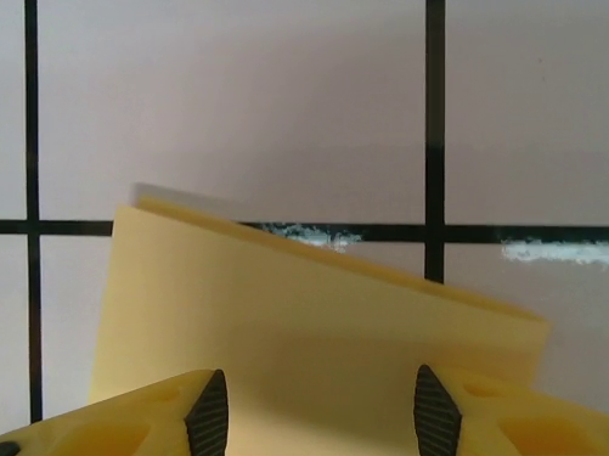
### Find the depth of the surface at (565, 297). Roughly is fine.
The camera is 9 cm from the surface at (565, 297).

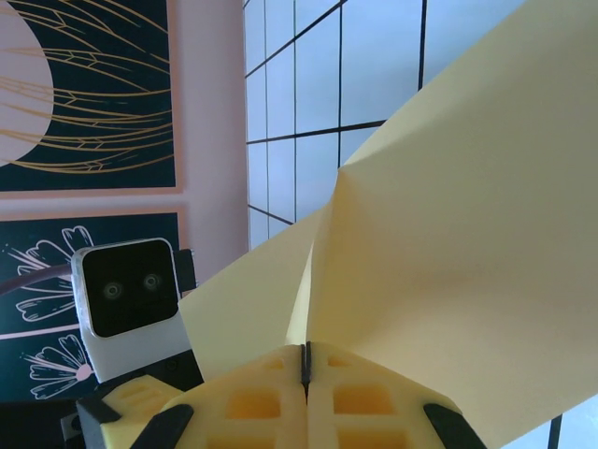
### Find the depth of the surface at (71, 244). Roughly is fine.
The camera is 57 cm from the surface at (71, 244).

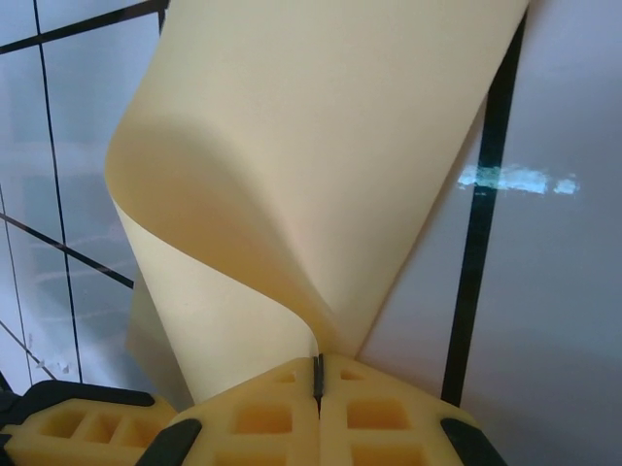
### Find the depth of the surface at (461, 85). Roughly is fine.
The camera is 7 cm from the surface at (461, 85).

